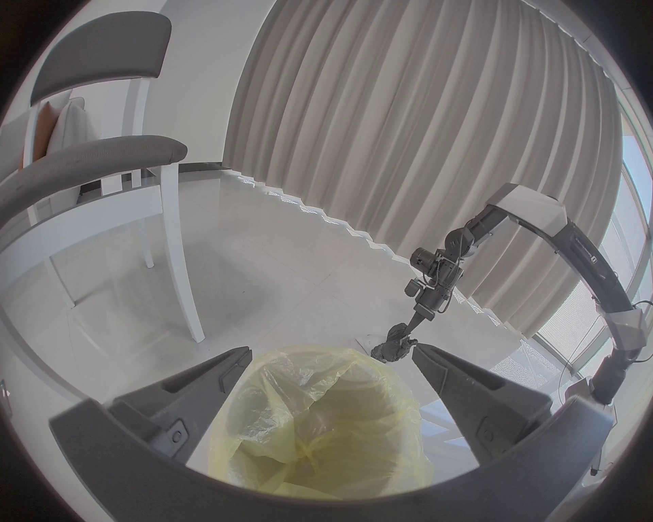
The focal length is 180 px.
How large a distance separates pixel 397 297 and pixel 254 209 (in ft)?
3.380

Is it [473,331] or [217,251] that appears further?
[473,331]

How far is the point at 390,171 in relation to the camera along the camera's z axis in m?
1.060

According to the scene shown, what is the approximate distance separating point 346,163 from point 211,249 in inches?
39.77

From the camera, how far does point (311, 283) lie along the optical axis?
2.341 ft

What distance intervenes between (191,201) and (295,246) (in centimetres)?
78.5

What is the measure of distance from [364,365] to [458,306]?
3.641ft

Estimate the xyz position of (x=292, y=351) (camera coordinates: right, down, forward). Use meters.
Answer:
(-0.045, 0.119, 0.218)

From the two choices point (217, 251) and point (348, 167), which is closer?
point (217, 251)

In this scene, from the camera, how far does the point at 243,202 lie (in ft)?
3.762

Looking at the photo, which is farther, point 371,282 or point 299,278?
point 371,282

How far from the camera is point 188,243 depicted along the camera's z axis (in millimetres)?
638

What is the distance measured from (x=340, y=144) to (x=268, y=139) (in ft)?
2.228

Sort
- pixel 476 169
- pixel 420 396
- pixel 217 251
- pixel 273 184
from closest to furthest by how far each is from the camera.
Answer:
pixel 420 396 < pixel 217 251 < pixel 476 169 < pixel 273 184

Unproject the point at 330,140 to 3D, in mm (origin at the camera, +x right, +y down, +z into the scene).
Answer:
(28, -881, 1117)

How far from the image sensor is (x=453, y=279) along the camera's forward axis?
1.125 feet

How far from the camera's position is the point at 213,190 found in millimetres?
1174

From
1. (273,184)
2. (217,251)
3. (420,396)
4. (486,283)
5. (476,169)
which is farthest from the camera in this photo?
(273,184)

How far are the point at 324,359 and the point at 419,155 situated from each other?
46.91 inches

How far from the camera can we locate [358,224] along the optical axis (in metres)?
1.280

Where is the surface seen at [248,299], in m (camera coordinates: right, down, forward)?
(-0.256, 0.123, 0.542)

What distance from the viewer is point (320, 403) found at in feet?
0.794

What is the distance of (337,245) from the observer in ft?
3.505
